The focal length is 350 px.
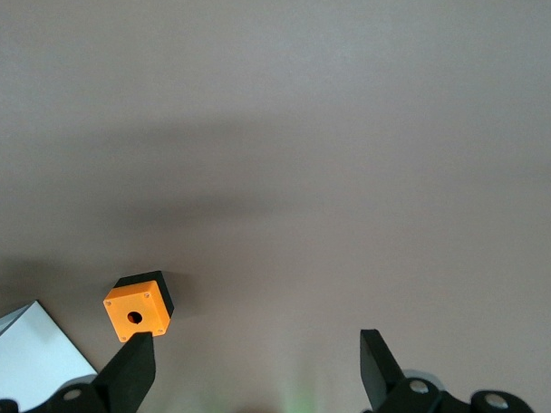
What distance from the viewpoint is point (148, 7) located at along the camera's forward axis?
446 mm

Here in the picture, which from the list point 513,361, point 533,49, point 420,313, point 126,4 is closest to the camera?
point 126,4

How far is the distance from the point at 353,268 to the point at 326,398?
0.288m

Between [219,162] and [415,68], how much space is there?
0.305 metres

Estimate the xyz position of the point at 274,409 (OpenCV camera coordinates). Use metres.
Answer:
(-0.003, 0.398, 0.679)

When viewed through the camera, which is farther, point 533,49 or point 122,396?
point 533,49

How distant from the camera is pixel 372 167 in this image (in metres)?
0.525

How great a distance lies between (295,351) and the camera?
63.4 cm

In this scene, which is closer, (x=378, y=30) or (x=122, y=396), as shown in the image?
(x=122, y=396)

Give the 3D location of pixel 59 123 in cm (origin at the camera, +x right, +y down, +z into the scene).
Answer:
(-30.1, -11.6, 48.9)

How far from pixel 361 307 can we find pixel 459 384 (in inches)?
11.13

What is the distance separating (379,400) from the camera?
0.118 m

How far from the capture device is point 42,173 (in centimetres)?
51.1

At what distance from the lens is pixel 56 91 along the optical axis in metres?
0.475

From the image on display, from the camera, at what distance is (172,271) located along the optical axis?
571mm

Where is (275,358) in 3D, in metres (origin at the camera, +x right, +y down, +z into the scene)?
(0.001, 0.277, 0.637)

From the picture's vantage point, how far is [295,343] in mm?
628

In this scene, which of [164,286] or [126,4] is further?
[164,286]

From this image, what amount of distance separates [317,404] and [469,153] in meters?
0.536

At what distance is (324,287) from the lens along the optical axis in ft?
1.940

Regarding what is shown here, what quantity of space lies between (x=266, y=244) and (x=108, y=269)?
25.9 centimetres

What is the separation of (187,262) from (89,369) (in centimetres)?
27.3

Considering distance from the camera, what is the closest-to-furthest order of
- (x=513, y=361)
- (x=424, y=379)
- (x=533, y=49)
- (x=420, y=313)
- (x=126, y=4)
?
1. (x=424, y=379)
2. (x=126, y=4)
3. (x=533, y=49)
4. (x=420, y=313)
5. (x=513, y=361)
